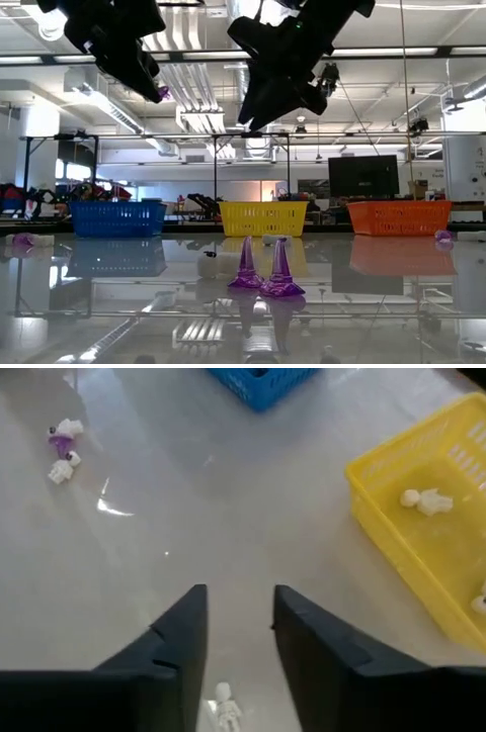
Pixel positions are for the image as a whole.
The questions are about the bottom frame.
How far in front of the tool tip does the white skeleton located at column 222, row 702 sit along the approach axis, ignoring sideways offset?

approx. 85 millimeters

